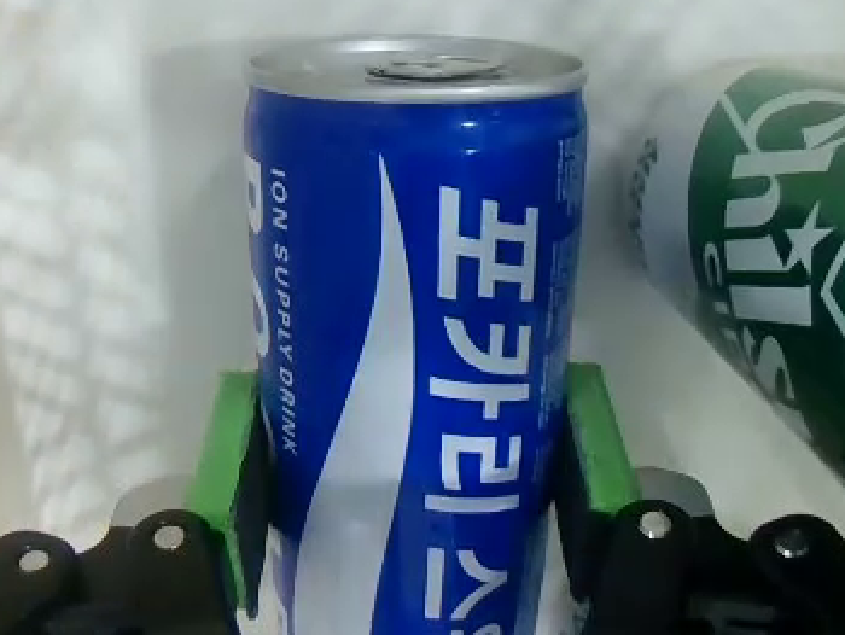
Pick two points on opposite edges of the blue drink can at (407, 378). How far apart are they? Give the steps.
Actual span ~ 4.4 cm
Edge pixels: (259, 369), (562, 388)
Span in the image = sqrt((562 - 259)**2 + (388 - 369)**2) = 304 px
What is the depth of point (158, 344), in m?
0.18
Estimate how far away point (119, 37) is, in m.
0.16
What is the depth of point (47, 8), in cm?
16.1
